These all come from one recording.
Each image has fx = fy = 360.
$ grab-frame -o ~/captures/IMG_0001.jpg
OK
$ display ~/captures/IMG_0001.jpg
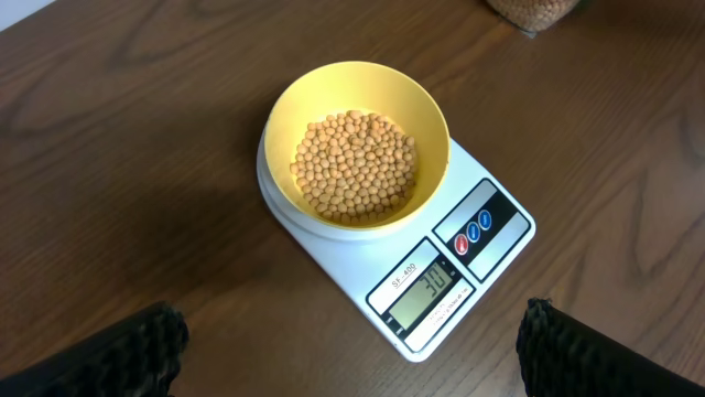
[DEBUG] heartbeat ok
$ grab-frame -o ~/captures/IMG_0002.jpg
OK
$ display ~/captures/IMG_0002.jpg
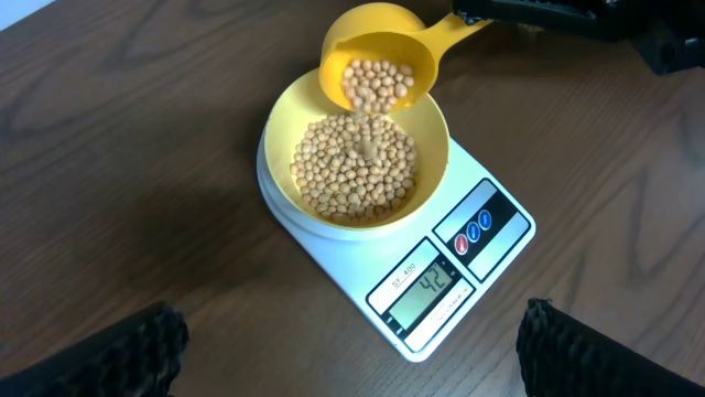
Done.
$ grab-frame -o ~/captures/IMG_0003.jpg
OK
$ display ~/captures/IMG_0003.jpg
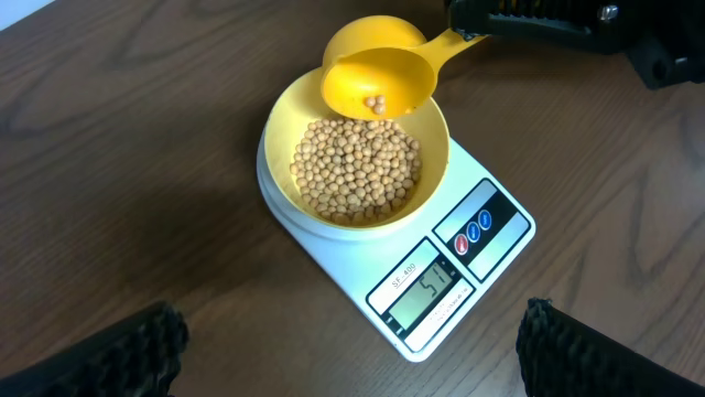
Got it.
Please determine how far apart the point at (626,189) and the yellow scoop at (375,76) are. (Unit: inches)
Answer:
10.7
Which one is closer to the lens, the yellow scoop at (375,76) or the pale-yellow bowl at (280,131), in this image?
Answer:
yellow scoop
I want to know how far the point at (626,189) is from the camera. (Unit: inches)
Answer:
12.9
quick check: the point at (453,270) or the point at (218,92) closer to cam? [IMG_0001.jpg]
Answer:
point at (453,270)
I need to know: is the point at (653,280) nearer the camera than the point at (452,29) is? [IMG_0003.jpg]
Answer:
Nope.
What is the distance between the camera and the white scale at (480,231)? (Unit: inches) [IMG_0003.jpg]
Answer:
11.3
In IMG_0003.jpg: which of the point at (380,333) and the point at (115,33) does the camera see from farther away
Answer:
point at (115,33)
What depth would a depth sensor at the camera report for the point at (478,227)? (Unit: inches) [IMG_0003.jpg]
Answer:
11.3
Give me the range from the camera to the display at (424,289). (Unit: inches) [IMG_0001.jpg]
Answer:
10.5
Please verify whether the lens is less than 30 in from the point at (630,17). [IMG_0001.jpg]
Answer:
Yep.
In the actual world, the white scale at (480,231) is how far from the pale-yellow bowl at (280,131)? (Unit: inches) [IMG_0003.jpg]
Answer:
6.8
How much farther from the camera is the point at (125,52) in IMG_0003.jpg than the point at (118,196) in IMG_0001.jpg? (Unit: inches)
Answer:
2.0
